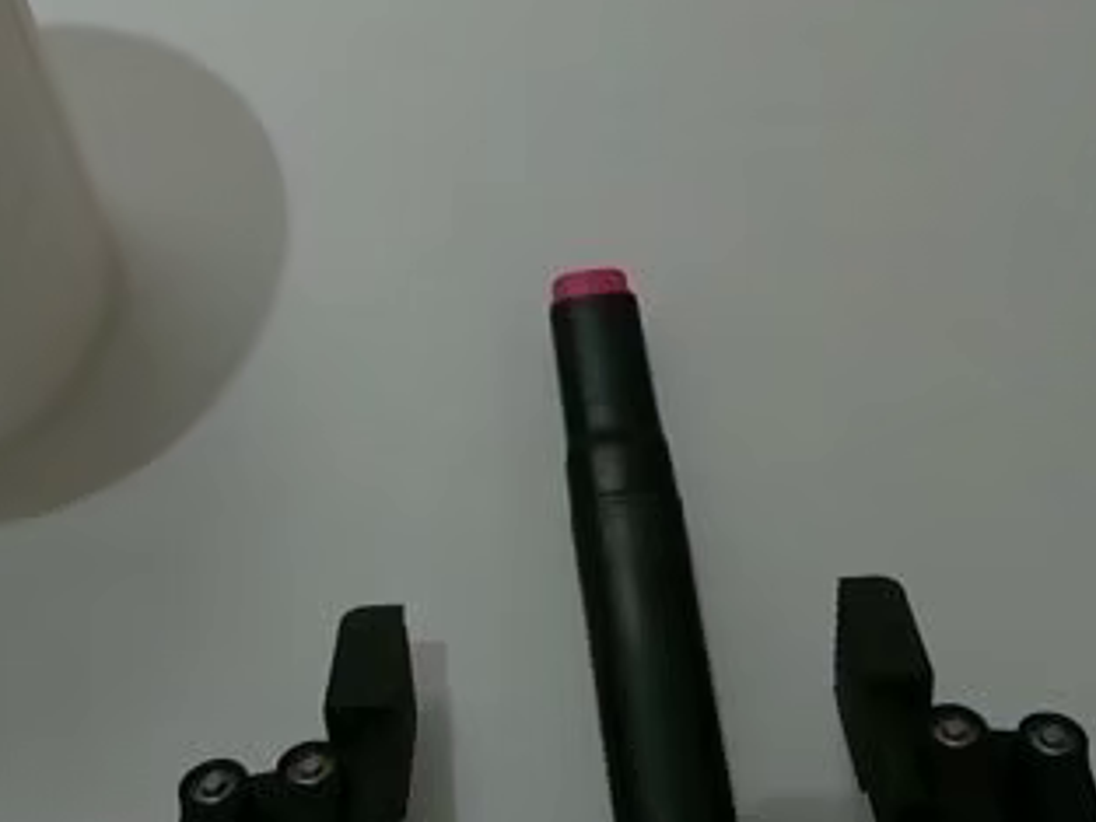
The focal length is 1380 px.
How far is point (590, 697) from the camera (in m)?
0.208
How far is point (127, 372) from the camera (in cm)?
23.2
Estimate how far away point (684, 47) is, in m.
0.264
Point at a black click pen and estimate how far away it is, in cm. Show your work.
Position in the image: (674, 813)
Opposite edges: (585, 611), (696, 593)
Apparent size = √((696 - 585)² + (611 - 593)²) = 112 px
Actual size ≈ 1.6 cm
Distance from the camera = focal length × actual size / apparent size = 1380 × 1.6 / 112 = 19.7 cm
